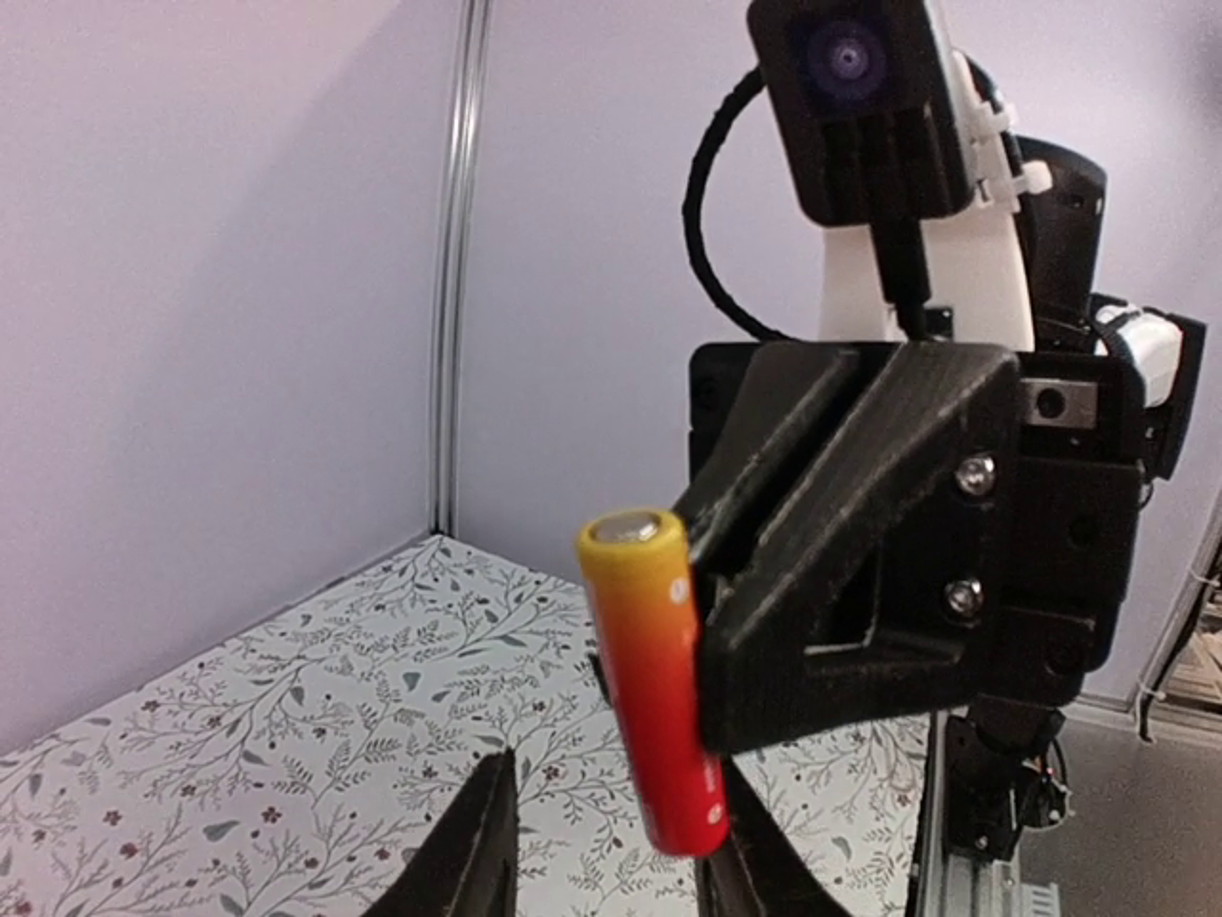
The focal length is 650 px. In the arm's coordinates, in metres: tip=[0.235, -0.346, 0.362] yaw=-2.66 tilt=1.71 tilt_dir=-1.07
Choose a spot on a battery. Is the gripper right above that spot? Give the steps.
Battery: at (634, 558)
Going straight down, the gripper lands at: (607, 779)
Offset right in the image ≈ -0.004 m
Offset up in the image ≈ -0.024 m, ignoring height (the point only appears above the landing spot because of the viewpoint)
Image right, in the arm's axes = (cos(yaw), sin(yaw)) = (cos(-2.66), sin(-2.66)) = (-0.886, -0.463)
Image up, in the arm's axes = (-sin(yaw), cos(yaw)) = (0.463, -0.886)
Move = offset right × image right + offset up × image up = -0.004 × (-0.886, -0.463) + (-0.024) × (0.463, -0.886) = (-0.008, 0.023) m
Goal = tip + move = (0.235, -0.346) + (-0.008, 0.023) = (0.227, -0.323) m
Distance to move = √((-0.008)² + 0.023²) = 0.024 m
Lined up (within 0.02 m)? 0.024 ≥ 0.02, so no
